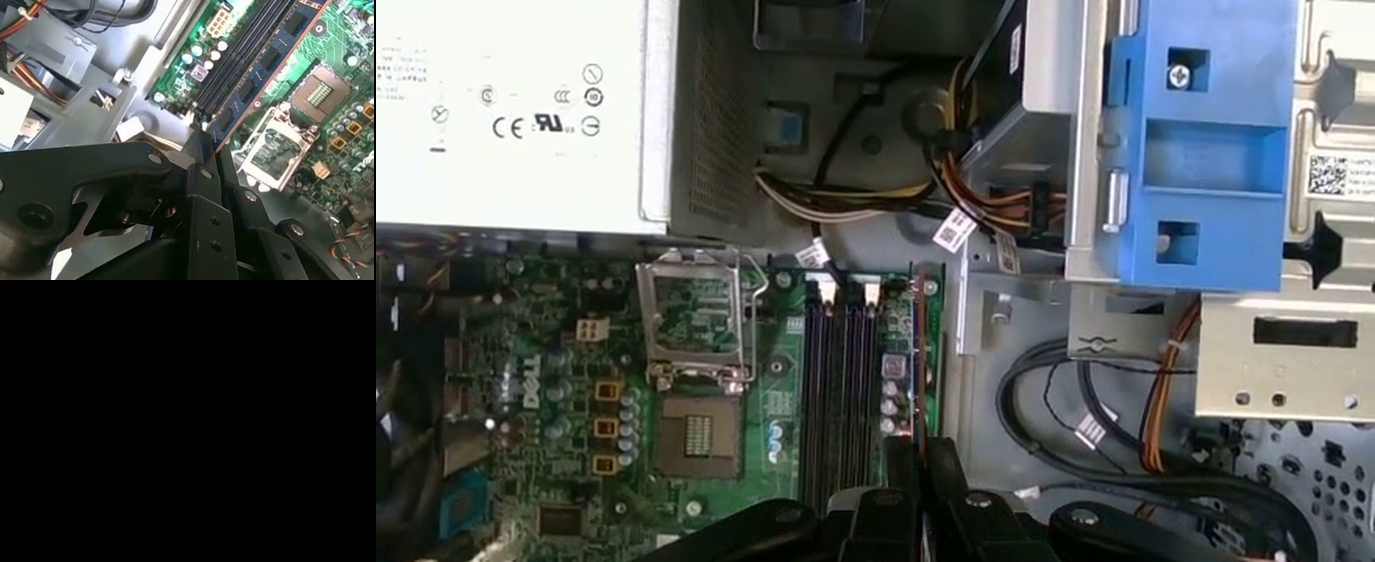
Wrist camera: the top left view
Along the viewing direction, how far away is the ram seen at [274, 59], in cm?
Approximately 15.1 cm
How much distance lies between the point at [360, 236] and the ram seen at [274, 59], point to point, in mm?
Approximately 238 mm
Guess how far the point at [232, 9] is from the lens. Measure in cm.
Approximately 25.6 cm
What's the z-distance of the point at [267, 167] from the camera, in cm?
Approximately 31.9 cm
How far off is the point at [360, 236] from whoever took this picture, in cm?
Approximately 31.0 cm
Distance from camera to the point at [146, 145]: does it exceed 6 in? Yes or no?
No
